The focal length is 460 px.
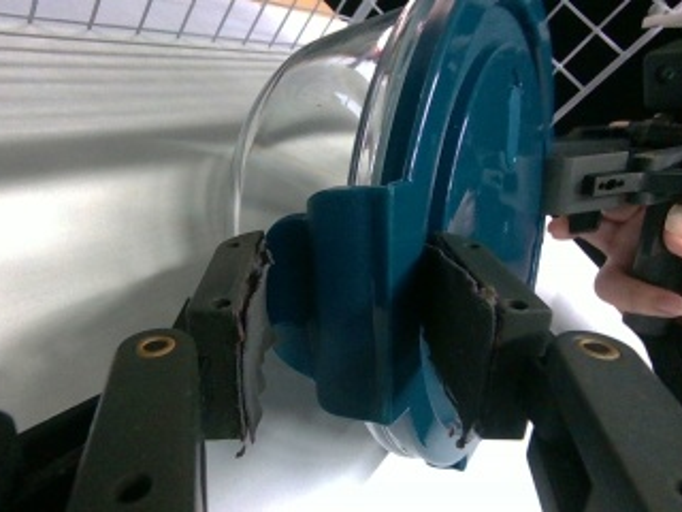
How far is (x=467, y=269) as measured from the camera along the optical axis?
8.8 cm

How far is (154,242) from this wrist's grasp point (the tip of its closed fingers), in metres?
0.08

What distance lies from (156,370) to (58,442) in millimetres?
18

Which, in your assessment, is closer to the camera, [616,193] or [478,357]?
[478,357]

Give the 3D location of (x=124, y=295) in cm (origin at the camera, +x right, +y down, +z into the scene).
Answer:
(-6.6, 1.2, 13.6)

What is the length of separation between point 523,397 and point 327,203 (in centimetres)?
4.9

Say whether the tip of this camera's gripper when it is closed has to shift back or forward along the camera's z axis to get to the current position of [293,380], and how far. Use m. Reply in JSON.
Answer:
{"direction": "forward", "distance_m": 0.060}

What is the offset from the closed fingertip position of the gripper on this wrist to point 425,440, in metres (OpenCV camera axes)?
(0.022, 0.042, 0.011)

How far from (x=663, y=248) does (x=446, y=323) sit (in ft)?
0.70

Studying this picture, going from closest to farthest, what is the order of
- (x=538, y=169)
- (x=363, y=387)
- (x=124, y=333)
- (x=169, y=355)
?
(x=169, y=355) → (x=363, y=387) → (x=124, y=333) → (x=538, y=169)

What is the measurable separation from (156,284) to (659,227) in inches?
9.36

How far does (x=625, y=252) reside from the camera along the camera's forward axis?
0.27 m

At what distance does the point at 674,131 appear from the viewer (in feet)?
0.77

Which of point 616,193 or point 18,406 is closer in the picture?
point 18,406

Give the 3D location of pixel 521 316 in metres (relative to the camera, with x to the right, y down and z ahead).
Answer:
(0.028, 0.009, 0.074)

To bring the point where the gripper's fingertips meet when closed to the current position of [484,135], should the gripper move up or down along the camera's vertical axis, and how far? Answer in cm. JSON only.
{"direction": "up", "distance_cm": 4.6}

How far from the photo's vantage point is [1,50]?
0.16m

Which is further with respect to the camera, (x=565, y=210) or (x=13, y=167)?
(x=565, y=210)

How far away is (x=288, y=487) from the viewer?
14.8 cm

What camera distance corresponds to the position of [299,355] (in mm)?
117

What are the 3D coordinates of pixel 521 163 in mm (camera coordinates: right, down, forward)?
(67, -35, 180)

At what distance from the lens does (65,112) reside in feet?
0.53

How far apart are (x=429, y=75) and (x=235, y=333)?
64mm

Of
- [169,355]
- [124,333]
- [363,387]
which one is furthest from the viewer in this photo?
[124,333]

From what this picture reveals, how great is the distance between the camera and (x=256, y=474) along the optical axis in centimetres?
14.4

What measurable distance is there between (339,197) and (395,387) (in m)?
0.04

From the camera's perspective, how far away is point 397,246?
0.09m
